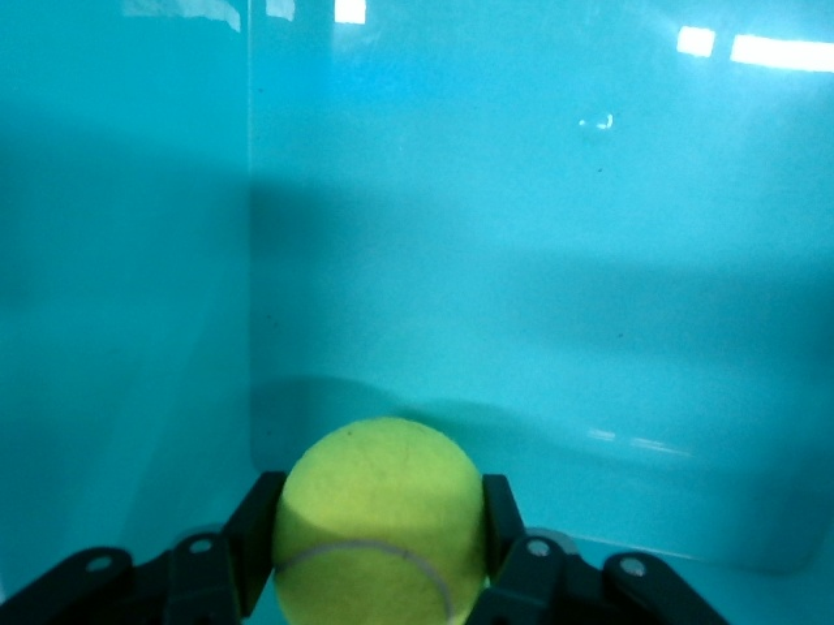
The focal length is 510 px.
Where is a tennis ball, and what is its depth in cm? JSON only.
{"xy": [381, 526], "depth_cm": 12.1}
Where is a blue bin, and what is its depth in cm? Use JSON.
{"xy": [531, 228], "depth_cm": 16.4}
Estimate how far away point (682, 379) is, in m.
0.17
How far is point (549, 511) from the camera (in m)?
0.20
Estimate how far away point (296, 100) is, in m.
0.16
